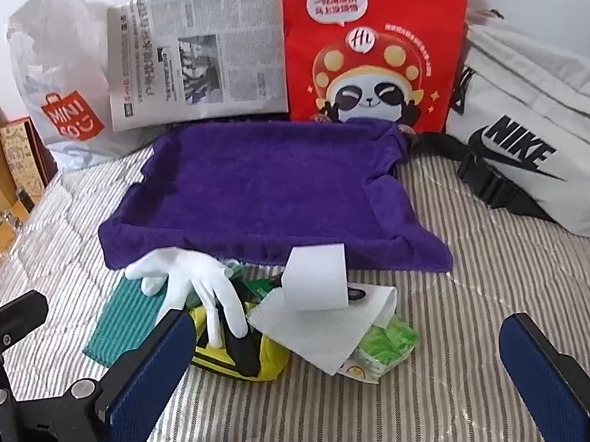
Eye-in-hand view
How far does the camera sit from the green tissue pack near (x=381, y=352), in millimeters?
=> I'd estimate 267 millimeters.
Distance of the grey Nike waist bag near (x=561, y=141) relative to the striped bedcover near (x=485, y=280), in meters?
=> 0.187 meters
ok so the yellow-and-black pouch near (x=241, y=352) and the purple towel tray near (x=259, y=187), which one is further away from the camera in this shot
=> My answer is the purple towel tray.
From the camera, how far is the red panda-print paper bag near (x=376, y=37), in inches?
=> 16.2 inches from the camera.
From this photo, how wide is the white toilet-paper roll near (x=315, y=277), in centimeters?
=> My estimate is 5.3 centimeters.
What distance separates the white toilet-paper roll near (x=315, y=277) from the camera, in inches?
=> The white toilet-paper roll near (x=315, y=277) sits about 11.0 inches away.
